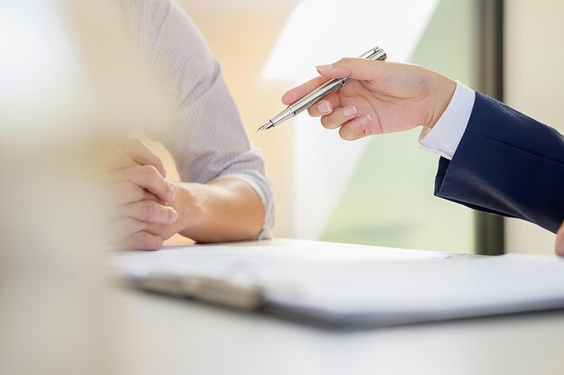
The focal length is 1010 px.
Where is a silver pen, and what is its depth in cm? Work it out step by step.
Pixel: (319, 93)
Edges: (257, 130), (383, 50)
Apparent size = √((383 − 257)² + (130 − 50)²) = 149 px
Physical size ≈ 13.4 cm
Depth = focal length × physical size / apparent size = 1010 × 13.4 / 149 = 90.8 cm
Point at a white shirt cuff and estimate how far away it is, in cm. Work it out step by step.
Pixel: (450, 124)
Edges: (433, 151), (470, 89)
Apparent size = √((470 − 433)² + (151 − 89)²) = 72 px
Physical size ≈ 6.3 cm
Depth = focal length × physical size / apparent size = 1010 × 6.3 / 72 = 88.4 cm
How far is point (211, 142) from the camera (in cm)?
107.7
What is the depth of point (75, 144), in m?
0.39
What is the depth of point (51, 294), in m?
0.40
